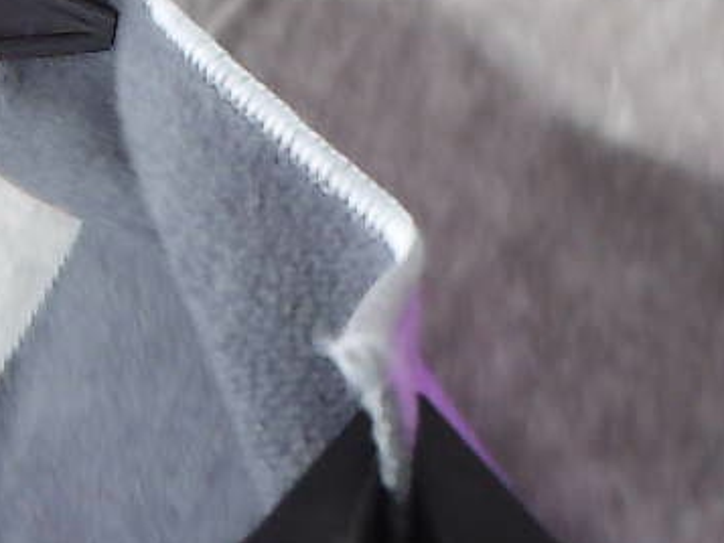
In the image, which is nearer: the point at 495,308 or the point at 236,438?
the point at 495,308

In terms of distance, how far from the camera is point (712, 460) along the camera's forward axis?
0.155 m

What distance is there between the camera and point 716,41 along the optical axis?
0.554 ft

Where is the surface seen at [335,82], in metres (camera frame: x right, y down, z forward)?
(-0.007, -0.049, 0.237)

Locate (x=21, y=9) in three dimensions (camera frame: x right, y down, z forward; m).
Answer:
(-0.079, -0.061, 0.212)

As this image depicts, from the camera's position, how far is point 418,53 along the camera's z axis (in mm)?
219

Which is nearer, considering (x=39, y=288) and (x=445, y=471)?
(x=445, y=471)

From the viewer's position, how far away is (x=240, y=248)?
0.628 ft

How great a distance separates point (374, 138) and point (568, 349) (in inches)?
3.00

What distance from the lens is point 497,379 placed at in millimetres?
185

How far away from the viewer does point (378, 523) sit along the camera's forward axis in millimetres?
101

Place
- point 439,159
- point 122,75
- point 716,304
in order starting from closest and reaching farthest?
point 716,304
point 439,159
point 122,75

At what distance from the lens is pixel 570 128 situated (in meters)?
0.186

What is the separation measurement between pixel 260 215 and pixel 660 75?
8.4cm

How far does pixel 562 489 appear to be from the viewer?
172 mm

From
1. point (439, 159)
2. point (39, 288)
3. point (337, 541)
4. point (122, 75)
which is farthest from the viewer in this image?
point (39, 288)

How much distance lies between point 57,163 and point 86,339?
0.054 meters

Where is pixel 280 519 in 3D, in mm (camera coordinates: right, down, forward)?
(-8, 24, 93)

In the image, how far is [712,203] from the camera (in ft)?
0.534

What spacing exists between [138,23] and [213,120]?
0.043m

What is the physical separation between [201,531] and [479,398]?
0.084 meters

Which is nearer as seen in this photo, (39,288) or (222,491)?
(222,491)

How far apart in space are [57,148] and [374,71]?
105 mm
